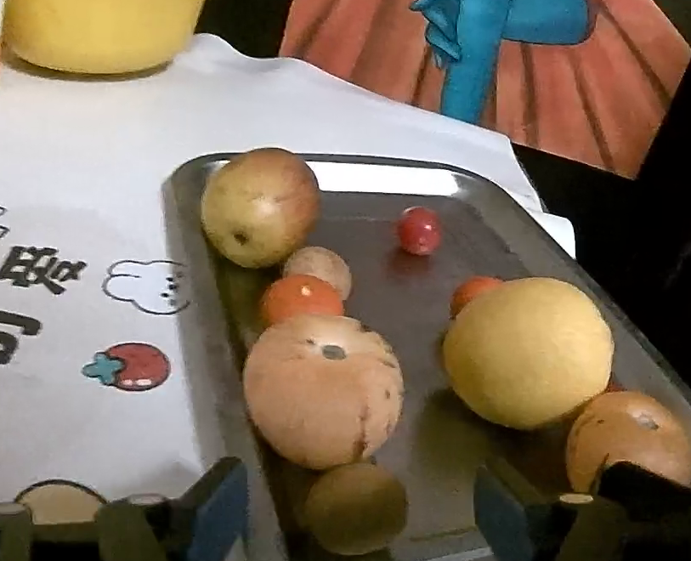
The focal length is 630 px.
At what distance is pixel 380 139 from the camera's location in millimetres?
497

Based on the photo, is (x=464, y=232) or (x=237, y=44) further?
(x=237, y=44)

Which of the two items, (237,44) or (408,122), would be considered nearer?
(408,122)

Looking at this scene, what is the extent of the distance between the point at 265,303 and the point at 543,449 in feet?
0.395

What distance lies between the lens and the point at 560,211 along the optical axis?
98.7cm

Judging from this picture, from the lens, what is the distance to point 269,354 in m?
0.185

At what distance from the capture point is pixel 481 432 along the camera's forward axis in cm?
23.0

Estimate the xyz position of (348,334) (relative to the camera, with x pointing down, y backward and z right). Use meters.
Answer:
(0.016, -0.191, 0.001)

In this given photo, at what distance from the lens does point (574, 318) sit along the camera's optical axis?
211 millimetres

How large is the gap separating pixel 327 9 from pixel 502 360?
72.2cm

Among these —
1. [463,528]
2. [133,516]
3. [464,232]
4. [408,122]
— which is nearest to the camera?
[133,516]

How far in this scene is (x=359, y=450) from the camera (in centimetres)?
17.5

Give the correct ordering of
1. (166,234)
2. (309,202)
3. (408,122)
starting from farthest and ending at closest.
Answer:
(408,122), (166,234), (309,202)

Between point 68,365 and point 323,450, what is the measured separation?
3.95 inches

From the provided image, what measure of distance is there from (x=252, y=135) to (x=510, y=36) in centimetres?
55.3

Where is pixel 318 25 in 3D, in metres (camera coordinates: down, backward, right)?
(-0.353, -0.820, -0.039)

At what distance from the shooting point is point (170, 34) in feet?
1.525

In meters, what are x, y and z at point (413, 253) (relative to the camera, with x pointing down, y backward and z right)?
(-0.014, -0.329, 0.036)

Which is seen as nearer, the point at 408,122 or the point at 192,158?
the point at 192,158

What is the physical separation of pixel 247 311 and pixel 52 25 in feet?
1.012

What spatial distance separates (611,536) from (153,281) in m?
0.220

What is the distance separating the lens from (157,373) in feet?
0.713

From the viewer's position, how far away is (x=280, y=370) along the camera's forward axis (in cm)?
18.0
